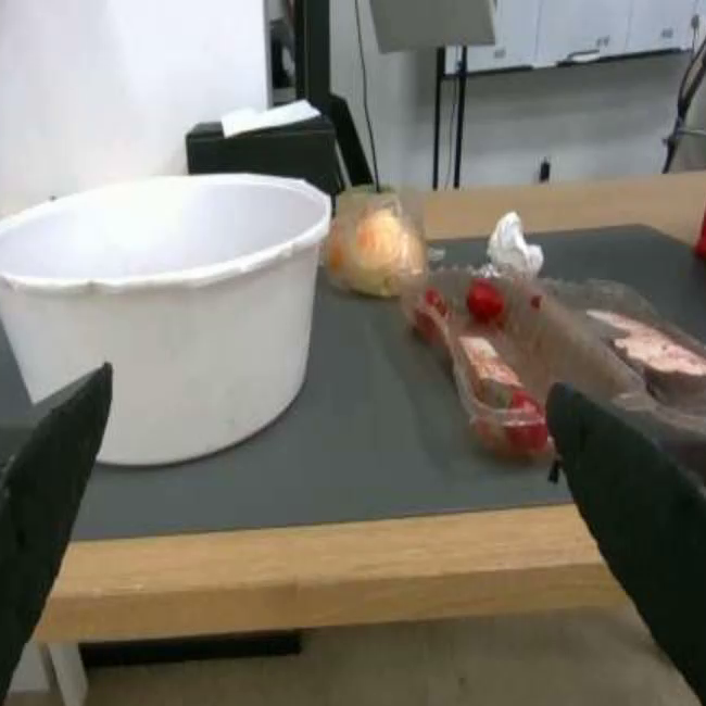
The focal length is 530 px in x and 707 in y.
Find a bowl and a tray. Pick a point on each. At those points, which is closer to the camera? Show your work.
Bowl: pixel (162, 309), depth: about 26.5 cm
Tray: pixel (591, 365), depth: about 32.4 cm
Compare the depths: 26.5 < 32.4
Answer: bowl
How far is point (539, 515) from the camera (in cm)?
26.2
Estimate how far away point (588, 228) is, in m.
0.623
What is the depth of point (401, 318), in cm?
45.4
